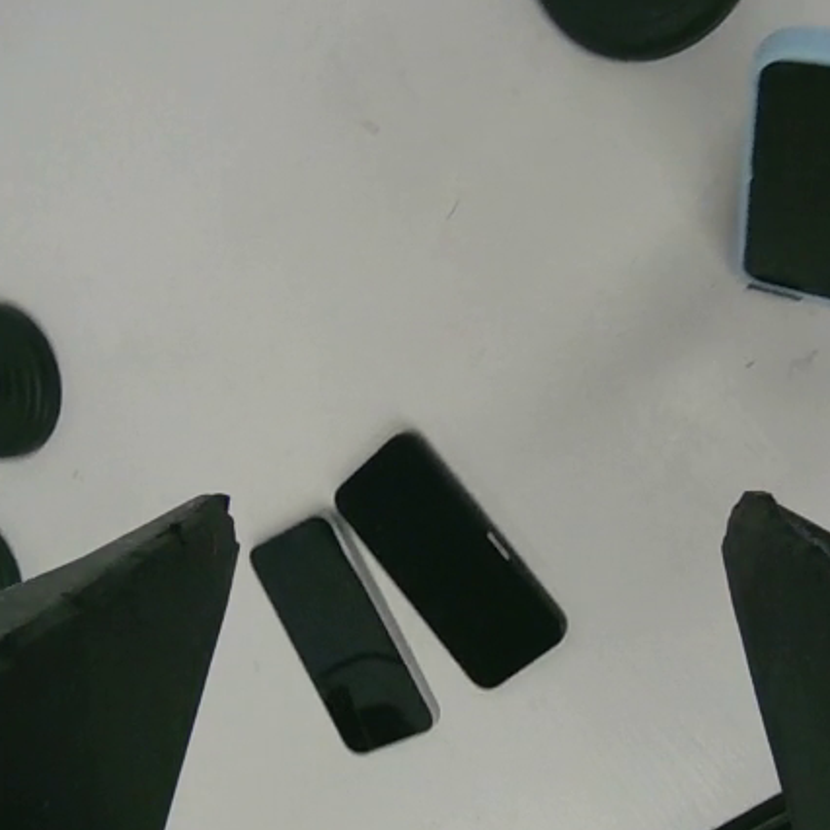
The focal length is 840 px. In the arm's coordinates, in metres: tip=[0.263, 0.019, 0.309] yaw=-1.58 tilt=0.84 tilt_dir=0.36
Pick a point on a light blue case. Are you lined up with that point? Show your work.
Light blue case: at (823, 47)
Spot straight below the gripper: (695, 365)
Offset right in the image ≈ 0.055 m
Offset up in the image ≈ 0.111 m
Image right, in the arm's axes = (cos(yaw), sin(yaw)) = (cos(-1.58), sin(-1.58)) = (-0.009, -1.000)
Image up, in the arm's axes = (-sin(yaw), cos(yaw)) = (1.000, -0.009)
Move = offset right · image right + offset up · image up = 0.055 · (-0.009, -1.000) + 0.111 · (1.000, -0.009) = (0.111, -0.056) m
Goal = tip + move = (0.263, 0.019) + (0.111, -0.056) = (0.374, -0.037) m
Length of the move = √(0.111² + (-0.056)²) = 0.124 m
Lined up (within 0.02 m)? 0.124 ≥ 0.02, so no
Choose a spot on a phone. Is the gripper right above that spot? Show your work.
Phone: at (449, 560)
Spot straight below the gripper: (695, 365)
Offset right in the image ≈ -0.133 m
Offset up in the image ≈ -0.114 m
Image right, in the arm's axes = (cos(yaw), sin(yaw)) = (cos(-1.58), sin(-1.58)) = (-0.009, -1.000)
Image up, in the arm's axes = (-sin(yaw), cos(yaw)) = (1.000, -0.009)
Move = offset right · image right + offset up · image up = -0.133 · (-0.009, -1.000) + (-0.114) · (1.000, -0.009) = (-0.113, 0.134) m
Goal = tip + move = (0.263, 0.019) + (-0.113, 0.134) = (0.150, 0.153) m
Length of the move = √((-0.113)² + 0.134²) = 0.175 m
Lined up (within 0.02 m)? 0.175 ≥ 0.02, so no
